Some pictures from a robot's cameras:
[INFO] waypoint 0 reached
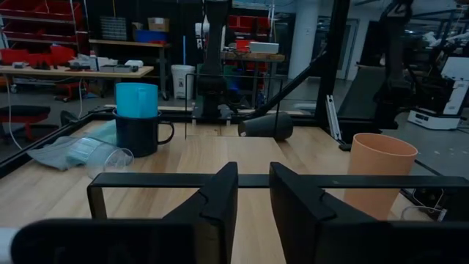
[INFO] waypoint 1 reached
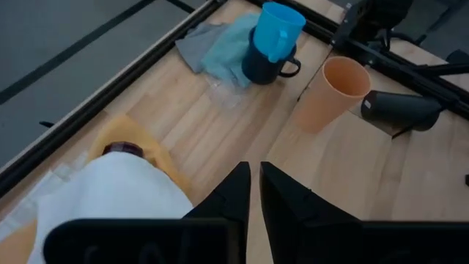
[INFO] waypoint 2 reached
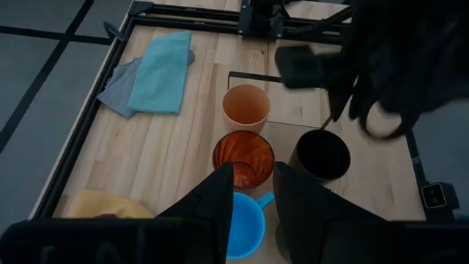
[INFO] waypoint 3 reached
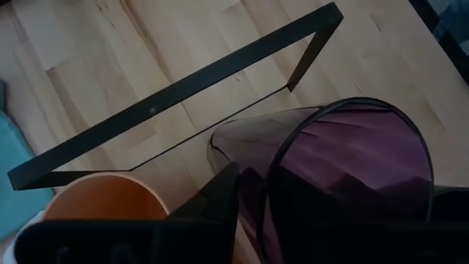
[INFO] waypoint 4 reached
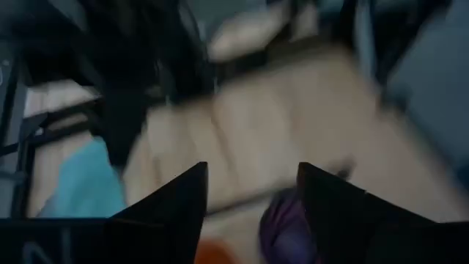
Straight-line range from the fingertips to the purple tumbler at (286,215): 106 mm.
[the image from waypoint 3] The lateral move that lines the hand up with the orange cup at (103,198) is 102 mm to the left.
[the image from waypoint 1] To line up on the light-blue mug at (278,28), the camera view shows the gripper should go up.
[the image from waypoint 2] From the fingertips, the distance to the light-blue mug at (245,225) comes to 267 mm.
